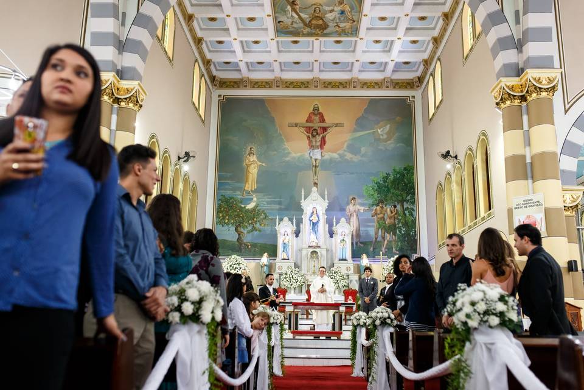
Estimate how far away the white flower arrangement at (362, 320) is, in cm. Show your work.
Opposite edges: (351, 319), (370, 319)
True size ≈ 30.8 cm
Size in the image = 370 - 351 = 19 px
Focal length ≈ 520 px
Depth = focal length · true size / size in the image = 520 · 30.8 / 19 = 842.9 cm
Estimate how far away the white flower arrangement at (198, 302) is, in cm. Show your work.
Opposite edges: (166, 300), (223, 300)
True size ≈ 33.5 cm
Size in the image = 223 - 166 = 57 px
Depth = focal length · true size / size in the image = 520 · 33.5 / 57 = 305.6 cm
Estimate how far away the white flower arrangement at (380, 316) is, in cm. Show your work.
Opposite edges: (367, 320), (396, 320)
True size ≈ 32.2 cm
Size in the image = 396 - 367 = 29 px
Depth = focal length · true size / size in the image = 520 · 32.2 / 29 = 577.4 cm
